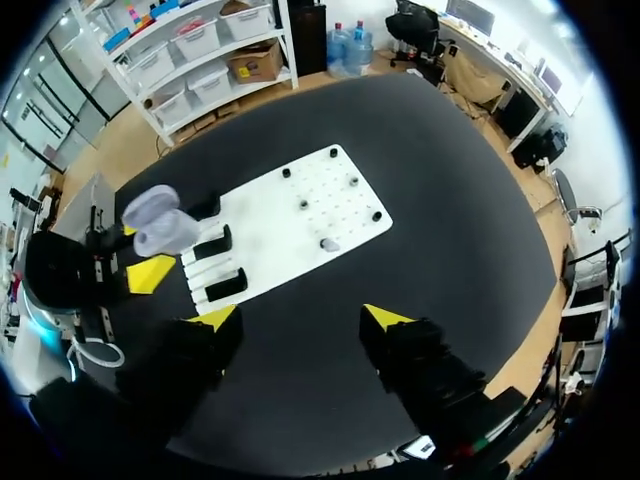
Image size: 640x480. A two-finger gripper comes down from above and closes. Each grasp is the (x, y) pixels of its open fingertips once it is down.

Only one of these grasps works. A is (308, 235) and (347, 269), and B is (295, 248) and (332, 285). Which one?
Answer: A

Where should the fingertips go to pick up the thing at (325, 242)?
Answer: [[320, 261], [338, 239]]

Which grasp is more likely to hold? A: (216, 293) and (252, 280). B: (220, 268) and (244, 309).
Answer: B

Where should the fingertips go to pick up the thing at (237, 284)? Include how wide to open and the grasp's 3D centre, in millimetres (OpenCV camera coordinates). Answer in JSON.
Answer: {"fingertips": [[224, 273], [238, 303]], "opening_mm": 45, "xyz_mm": [-99, 71, 254]}

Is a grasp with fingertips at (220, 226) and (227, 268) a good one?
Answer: Yes

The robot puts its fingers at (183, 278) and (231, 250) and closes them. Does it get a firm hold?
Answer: No

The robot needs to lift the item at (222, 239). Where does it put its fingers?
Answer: [[214, 235], [223, 262]]

